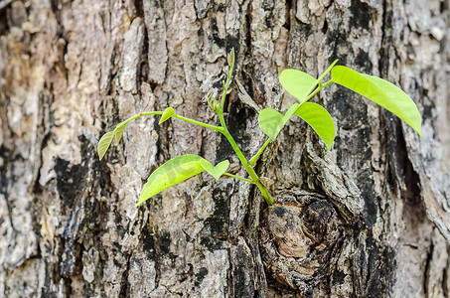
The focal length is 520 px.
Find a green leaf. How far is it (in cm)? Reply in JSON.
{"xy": [380, 94], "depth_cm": 24.5}
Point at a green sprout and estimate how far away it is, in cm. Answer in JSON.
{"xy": [271, 124], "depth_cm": 25.1}
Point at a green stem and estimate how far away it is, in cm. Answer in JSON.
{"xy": [173, 116], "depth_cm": 28.2}
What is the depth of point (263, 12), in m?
0.334
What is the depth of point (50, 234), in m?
0.360
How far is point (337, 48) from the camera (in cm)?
34.2
